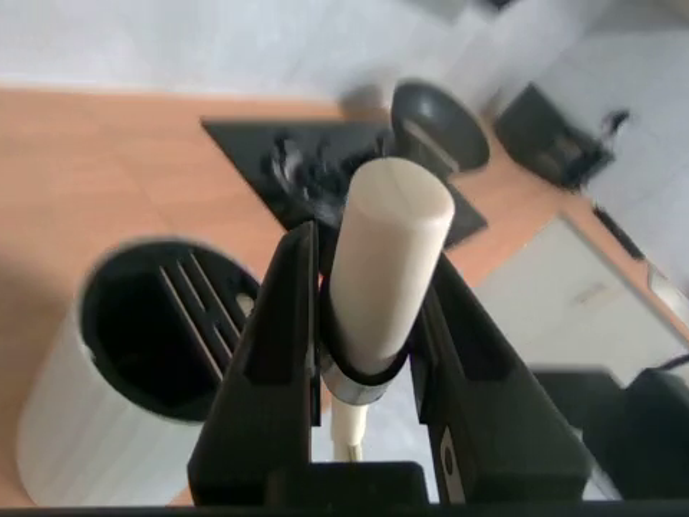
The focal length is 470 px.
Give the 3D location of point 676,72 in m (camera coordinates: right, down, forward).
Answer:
(1.016, -0.570, 1.476)

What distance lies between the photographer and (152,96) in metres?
0.69

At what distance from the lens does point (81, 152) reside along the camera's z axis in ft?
1.77

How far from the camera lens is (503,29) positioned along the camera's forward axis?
133.2 cm

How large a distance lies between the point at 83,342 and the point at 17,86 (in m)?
0.48

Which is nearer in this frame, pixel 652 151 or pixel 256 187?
pixel 256 187

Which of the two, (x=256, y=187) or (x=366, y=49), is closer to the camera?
(x=256, y=187)

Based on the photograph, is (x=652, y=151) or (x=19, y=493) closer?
(x=19, y=493)

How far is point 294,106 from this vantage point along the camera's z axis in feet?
3.16

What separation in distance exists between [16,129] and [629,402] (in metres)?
0.60

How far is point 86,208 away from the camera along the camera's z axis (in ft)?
1.61

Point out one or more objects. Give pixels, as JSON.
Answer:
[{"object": "knife", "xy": [386, 259]}, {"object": "white holder", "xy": [68, 417]}]

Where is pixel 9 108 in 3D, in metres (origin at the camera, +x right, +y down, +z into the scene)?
(-0.380, -0.170, 0.513)

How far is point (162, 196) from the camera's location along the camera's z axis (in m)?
0.58

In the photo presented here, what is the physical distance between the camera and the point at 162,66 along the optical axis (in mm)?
684

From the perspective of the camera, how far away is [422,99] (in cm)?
108.1

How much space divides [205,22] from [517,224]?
3.073 feet

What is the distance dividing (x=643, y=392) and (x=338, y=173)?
700 mm
